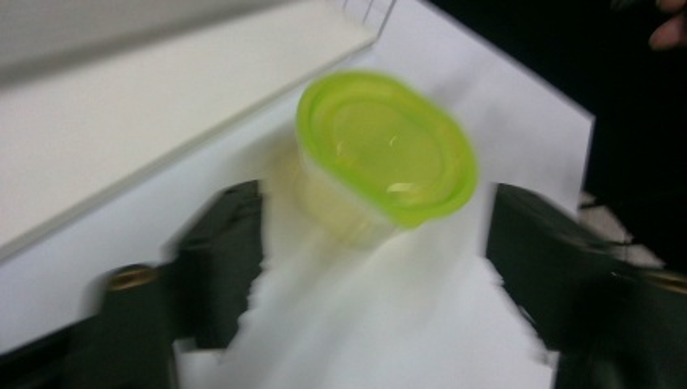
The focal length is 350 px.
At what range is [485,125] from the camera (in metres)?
0.35

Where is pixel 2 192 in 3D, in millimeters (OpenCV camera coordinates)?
(-148, -1, 152)

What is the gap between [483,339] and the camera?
0.21 meters

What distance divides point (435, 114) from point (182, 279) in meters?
0.19

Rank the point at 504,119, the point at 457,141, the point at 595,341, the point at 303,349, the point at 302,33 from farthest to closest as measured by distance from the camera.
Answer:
the point at 504,119, the point at 302,33, the point at 457,141, the point at 303,349, the point at 595,341

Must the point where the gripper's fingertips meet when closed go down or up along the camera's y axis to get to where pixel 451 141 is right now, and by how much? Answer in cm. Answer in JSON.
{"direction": "up", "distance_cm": 3.9}

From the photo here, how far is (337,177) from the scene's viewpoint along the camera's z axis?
0.16 m

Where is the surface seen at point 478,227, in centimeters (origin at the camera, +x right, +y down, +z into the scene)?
(10.1, 2.5, 26.3)

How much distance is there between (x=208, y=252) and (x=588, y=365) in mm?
72

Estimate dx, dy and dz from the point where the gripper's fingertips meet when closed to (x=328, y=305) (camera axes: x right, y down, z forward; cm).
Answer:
(-1.8, 5.2, 7.4)

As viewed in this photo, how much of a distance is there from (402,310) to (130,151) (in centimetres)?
17.2

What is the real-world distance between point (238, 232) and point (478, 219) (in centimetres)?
23.0

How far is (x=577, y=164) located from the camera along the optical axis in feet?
1.22

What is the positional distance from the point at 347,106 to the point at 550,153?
10.69 inches

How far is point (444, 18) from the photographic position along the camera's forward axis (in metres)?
0.48

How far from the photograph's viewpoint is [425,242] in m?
0.24

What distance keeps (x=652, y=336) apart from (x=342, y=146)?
14.3 centimetres

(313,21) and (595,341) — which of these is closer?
(595,341)

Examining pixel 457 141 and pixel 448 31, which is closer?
pixel 457 141

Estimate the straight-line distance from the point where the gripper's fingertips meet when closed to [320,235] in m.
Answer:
0.10

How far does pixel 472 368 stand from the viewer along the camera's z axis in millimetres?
195

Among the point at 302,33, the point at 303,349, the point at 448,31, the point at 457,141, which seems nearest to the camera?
the point at 303,349

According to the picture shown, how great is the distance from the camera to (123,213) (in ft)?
0.58

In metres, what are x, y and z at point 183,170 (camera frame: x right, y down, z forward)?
(-0.093, -0.014, 0.204)

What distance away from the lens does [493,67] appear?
1.450 feet

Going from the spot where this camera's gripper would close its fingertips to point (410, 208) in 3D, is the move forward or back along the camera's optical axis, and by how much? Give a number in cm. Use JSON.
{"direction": "forward", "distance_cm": 4.9}

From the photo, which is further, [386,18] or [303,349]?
[386,18]
